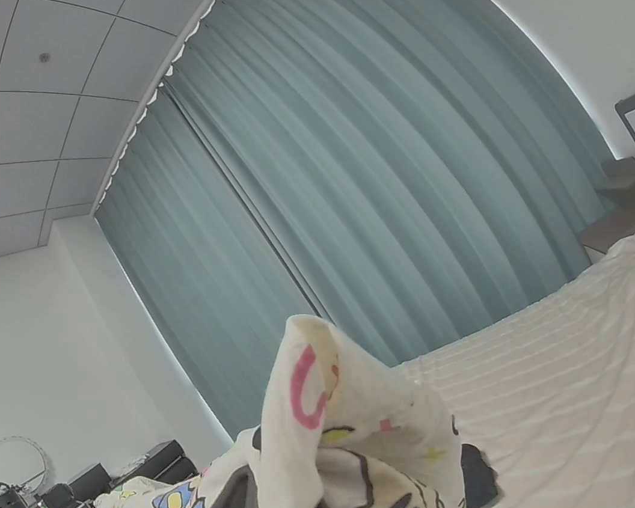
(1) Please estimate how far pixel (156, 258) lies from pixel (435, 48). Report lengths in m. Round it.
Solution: 2.5
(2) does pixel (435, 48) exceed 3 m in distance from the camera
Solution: no
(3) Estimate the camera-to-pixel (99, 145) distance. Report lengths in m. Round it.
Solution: 2.2
